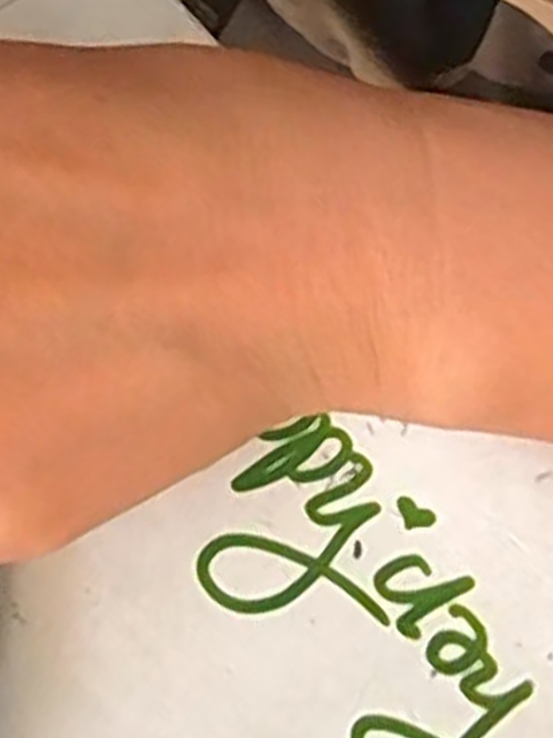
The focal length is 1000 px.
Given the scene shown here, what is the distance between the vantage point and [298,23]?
0.268 m

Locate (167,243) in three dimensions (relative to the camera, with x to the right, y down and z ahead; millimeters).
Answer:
(-14, -16, 124)

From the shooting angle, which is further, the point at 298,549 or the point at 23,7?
the point at 23,7

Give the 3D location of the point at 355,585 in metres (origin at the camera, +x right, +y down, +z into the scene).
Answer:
(0.012, 0.032, 0.160)

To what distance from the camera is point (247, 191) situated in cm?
12.8

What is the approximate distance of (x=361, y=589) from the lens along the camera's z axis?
160 mm

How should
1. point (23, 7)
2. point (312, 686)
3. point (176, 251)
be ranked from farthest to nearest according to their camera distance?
point (23, 7) > point (312, 686) > point (176, 251)

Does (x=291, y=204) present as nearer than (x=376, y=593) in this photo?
Yes

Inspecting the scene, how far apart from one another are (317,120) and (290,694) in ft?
0.273

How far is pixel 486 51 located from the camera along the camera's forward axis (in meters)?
0.251

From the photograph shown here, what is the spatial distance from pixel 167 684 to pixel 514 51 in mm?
176

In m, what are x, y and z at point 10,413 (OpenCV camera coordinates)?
(-0.032, 0.005, 0.119)

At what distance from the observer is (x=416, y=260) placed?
0.136m

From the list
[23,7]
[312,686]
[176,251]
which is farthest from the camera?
[23,7]

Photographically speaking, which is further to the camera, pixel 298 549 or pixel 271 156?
pixel 298 549

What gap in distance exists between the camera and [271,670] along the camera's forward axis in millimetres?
155

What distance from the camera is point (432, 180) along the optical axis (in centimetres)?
13.6

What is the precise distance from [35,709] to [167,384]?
0.055 m

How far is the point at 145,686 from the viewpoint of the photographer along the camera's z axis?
152 mm

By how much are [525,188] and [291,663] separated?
77 millimetres

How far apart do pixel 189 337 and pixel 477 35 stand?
162 millimetres

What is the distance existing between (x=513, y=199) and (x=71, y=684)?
0.094m

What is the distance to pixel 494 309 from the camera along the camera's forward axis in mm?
139
